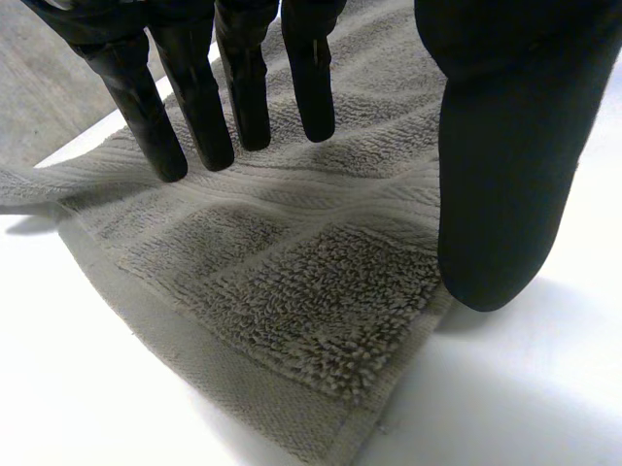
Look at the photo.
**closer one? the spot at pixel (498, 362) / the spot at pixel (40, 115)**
The spot at pixel (498, 362).

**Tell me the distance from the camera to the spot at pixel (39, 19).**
Approximately 58.2 centimetres.

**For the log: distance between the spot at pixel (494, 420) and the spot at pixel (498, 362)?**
Approximately 1.9 centimetres.

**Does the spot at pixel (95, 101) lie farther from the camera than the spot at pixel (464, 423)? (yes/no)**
Yes.

